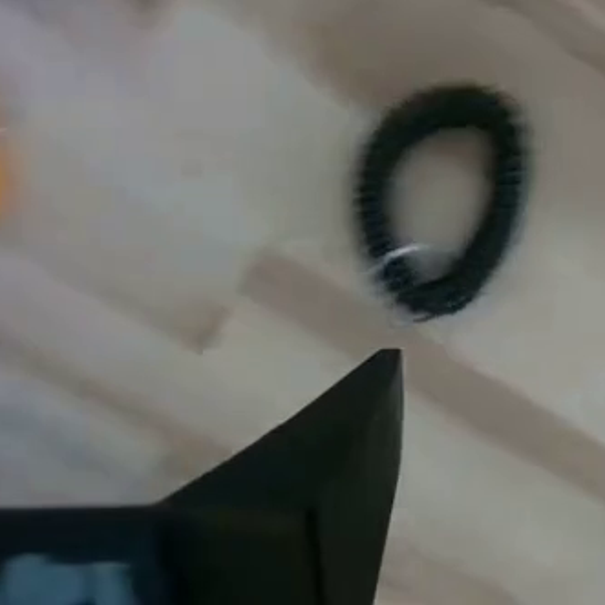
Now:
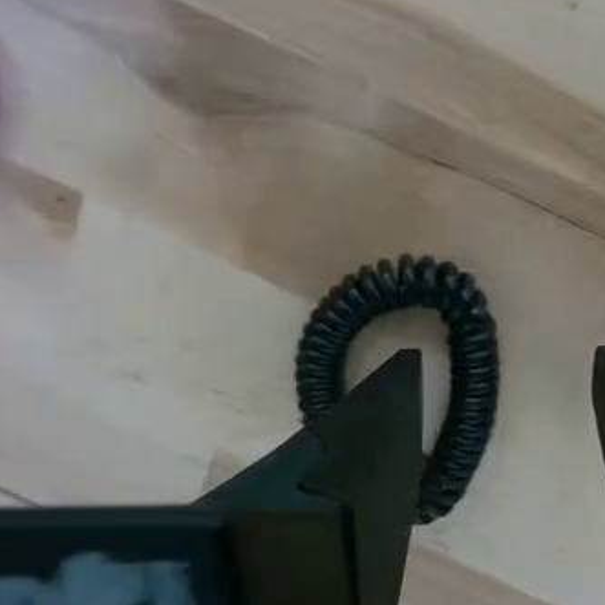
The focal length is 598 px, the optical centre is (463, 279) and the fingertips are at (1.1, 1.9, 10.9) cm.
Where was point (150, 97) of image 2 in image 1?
out of view
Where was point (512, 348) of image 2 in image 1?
[542, 173]
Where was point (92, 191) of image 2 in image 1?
out of view
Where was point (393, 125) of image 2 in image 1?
out of view
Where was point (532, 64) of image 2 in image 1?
out of view
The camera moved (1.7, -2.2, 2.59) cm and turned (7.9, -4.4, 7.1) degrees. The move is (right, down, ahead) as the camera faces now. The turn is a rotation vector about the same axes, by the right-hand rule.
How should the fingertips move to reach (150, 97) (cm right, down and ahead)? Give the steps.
In image 1: out of view, so can't triangulate
Depth by eye ~ 11.7 cm
Right of the camera = (x - centre x) * depth / focal length = (150 - 463) * 11.7 / 598 = -6.1 cm
Down from the camera = (y - centre y) * depth / focal length = (97 - 279) * 11.7 / 598 = -3.6 cm
From the fingertips = (right, down, depth) - fingertips = (-6.1, -3.6, 11.7) - (1.1, 1.9, 10.9) = (-7.2, -5.5, 0.8) cm
Is that point where the fingertips would close? no
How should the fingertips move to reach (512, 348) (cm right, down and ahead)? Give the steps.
In image 1: (542, 173)
Lens distortion: small
Without the rotation = (542, 173) rotated by (-7.9, 4.4, -7.1) degrees = (579, 244)
Disparity in y = 244 - 348 = -104 px
Pixels from centre = 244 - 279 = -35 px
Depth = (focal length * move down - pixels from centre * move ahead) / disparity = (598 * (-2.2) - (-35) * 2.59) / (-104) = (-1315.6 - (-90.65)) / (-104) = -1224.95 / (-104) = 11.8 cm
Right of the camera = (x - centre x) * depth / focal length = (512 - 463) * 11.8 / 598 = 1.0 cm
Down from the camera = (y - centre y) * depth / focal length = (348 - 279) * 11.8 / 598 = 1.4 cm
From the fingertips = (right, down, depth) - fingertips = (1.0, 1.4, 11.8) - (1.1, 1.9, 10.9) = (-0.1, -0.5, 0.9) cm
Is that point where the fingertips would close? maybe
